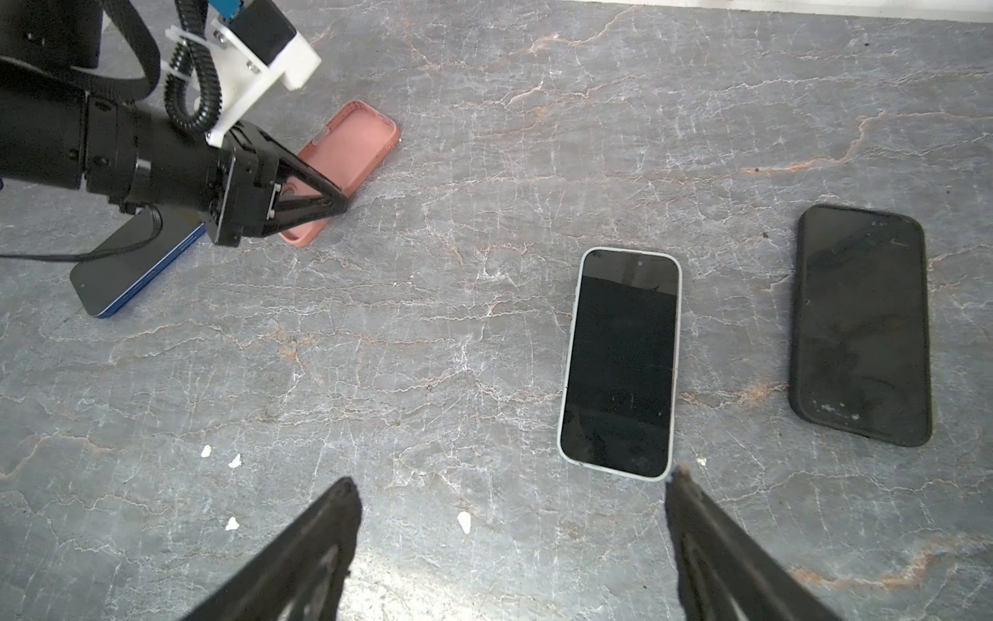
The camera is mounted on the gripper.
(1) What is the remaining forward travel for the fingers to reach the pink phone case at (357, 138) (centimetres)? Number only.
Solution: 33.0
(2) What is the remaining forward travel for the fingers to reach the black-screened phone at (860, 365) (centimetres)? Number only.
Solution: 12.1
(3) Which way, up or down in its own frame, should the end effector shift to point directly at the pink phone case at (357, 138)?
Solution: up
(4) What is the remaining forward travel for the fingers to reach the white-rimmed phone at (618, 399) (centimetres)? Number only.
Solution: 12.5
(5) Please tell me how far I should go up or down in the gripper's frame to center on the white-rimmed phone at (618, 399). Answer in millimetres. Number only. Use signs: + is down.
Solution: +81
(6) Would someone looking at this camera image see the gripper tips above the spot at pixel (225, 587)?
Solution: yes
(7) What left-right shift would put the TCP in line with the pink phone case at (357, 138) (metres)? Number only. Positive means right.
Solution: -0.152
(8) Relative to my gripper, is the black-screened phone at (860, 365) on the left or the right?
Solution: right
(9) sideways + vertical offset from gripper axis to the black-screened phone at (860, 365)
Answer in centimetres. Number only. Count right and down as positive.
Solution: [+23.1, +5.2]
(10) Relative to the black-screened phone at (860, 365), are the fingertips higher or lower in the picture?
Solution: lower
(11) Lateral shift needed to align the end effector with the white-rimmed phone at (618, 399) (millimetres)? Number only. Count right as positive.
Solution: +78
